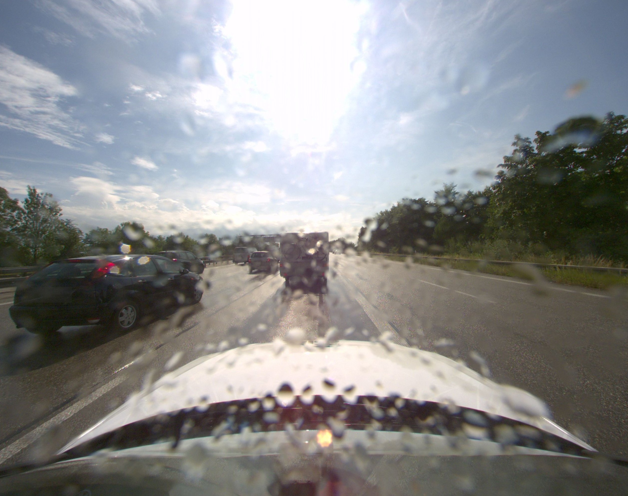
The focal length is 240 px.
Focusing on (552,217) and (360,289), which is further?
(552,217)

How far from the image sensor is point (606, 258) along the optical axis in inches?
438

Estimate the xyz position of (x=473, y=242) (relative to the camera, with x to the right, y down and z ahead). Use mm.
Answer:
(16238, -526, 24420)

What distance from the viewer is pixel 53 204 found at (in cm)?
3422

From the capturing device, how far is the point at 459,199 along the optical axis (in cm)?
3001

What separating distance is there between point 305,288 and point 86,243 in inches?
2203

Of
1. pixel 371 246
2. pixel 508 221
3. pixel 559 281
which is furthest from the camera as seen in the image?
pixel 371 246

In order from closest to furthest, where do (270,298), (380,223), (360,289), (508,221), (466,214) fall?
(270,298), (360,289), (508,221), (466,214), (380,223)

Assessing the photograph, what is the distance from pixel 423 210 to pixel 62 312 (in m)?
36.5

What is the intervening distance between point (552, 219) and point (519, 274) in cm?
450

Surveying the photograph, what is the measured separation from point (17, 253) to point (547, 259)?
52.6 meters

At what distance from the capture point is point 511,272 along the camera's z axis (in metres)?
12.9

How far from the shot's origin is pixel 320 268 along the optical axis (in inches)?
409

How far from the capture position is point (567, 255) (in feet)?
41.7

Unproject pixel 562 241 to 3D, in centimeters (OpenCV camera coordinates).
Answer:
(1428, -39, 1376)

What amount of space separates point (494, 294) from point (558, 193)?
35.6 feet

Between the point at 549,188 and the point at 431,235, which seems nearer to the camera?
the point at 549,188

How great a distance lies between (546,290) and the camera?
331 inches

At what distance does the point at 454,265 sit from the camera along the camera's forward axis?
1816 centimetres

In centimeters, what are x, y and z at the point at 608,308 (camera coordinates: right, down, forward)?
(731, 147, 592)

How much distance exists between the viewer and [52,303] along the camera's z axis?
12.4ft

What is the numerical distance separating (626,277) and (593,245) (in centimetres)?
518

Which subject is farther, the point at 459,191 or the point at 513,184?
the point at 459,191
